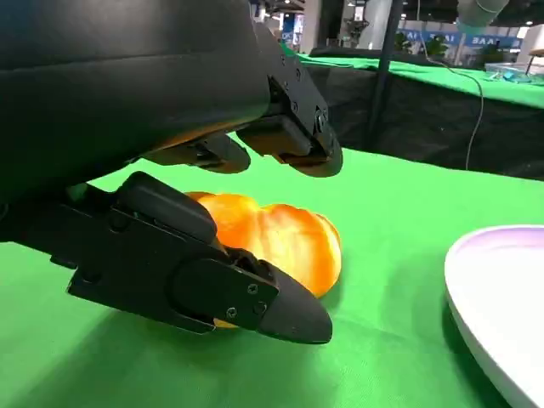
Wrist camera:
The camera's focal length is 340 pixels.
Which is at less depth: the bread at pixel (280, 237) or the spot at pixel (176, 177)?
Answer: The bread at pixel (280, 237)
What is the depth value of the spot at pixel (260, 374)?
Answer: About 13.0 cm
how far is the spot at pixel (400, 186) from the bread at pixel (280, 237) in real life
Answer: About 24.0 cm
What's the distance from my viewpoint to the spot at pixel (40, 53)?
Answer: About 5.2 cm
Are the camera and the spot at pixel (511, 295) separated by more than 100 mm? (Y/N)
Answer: Y
